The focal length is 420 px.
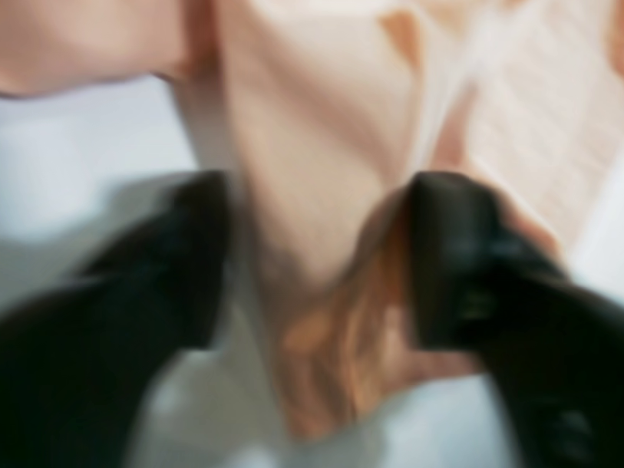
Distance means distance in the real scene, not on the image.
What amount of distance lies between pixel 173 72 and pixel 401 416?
4.32 inches

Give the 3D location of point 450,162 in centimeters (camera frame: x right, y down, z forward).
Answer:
(4.2, -2.2, 12.3)

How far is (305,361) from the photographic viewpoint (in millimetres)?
100

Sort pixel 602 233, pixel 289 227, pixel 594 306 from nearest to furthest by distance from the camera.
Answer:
1. pixel 594 306
2. pixel 289 227
3. pixel 602 233

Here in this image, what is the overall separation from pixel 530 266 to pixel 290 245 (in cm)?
5.0

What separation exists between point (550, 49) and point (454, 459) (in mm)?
131

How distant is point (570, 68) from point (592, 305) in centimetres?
10.5

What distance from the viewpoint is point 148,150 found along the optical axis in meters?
0.11

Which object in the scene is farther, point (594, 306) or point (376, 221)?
point (376, 221)

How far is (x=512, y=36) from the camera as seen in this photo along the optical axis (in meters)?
0.13

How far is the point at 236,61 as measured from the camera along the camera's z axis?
0.323ft

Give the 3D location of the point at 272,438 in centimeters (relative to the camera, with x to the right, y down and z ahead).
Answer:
(-1.0, 5.3, 11.1)

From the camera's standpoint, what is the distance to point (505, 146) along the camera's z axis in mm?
126

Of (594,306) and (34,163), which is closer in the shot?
(594,306)

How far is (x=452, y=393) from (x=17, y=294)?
117 millimetres

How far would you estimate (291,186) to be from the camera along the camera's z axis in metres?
0.10

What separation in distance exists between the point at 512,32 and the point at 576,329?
0.340ft

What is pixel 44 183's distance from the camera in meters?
0.10

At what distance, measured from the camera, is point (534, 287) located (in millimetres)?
71

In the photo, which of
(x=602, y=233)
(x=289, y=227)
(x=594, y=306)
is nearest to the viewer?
(x=594, y=306)

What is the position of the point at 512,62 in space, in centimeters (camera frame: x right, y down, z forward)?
(6.4, -5.4, 12.8)

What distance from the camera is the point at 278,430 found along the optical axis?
0.361 ft
